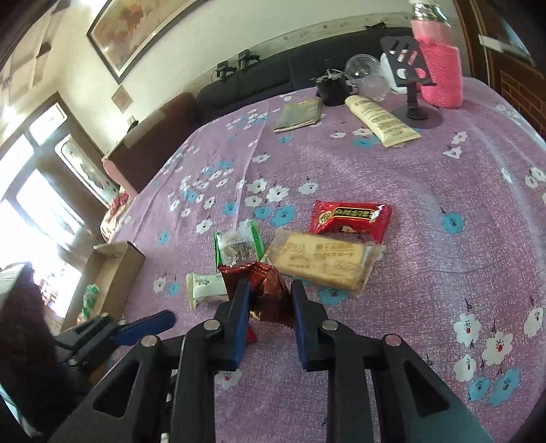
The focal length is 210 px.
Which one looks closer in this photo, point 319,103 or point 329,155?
point 329,155

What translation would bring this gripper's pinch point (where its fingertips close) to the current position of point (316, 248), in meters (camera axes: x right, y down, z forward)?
(0.032, -0.023, 0.022)

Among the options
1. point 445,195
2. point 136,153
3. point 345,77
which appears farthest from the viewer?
point 136,153

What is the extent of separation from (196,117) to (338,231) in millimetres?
1763

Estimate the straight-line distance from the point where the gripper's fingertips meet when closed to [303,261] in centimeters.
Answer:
3.3

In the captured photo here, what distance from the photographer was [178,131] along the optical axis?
54.21 inches

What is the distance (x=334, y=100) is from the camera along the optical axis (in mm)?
307

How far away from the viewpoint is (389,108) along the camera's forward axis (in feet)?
0.79

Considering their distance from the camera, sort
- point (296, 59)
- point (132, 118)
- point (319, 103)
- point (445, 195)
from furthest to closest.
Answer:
1. point (132, 118)
2. point (296, 59)
3. point (319, 103)
4. point (445, 195)

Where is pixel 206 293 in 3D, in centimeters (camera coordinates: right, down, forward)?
(-5.4, 5.3, 16.5)

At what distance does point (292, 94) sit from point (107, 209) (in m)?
3.11

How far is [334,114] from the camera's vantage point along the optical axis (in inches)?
11.46

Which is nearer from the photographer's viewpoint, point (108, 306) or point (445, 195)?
point (445, 195)

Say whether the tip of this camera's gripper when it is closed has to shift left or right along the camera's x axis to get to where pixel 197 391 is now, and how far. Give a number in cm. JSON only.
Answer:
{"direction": "left", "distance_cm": 2.2}

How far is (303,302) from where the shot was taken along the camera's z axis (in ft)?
0.30

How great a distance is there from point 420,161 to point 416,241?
0.10 m

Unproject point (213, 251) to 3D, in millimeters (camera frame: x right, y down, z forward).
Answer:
(-60, 22, 214)

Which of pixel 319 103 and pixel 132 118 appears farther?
pixel 132 118

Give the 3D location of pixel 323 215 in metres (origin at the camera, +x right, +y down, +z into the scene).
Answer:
(0.043, -0.013, 0.167)

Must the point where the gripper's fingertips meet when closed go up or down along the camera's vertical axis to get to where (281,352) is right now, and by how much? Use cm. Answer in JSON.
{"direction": "down", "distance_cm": 4.5}

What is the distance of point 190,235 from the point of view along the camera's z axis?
0.824 feet

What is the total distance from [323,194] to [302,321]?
0.468 feet

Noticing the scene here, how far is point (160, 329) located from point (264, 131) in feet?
1.13

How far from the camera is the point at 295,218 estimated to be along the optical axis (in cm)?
19.1

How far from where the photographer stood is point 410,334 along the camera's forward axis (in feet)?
0.30

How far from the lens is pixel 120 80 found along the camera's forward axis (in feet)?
4.38

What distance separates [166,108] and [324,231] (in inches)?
65.93
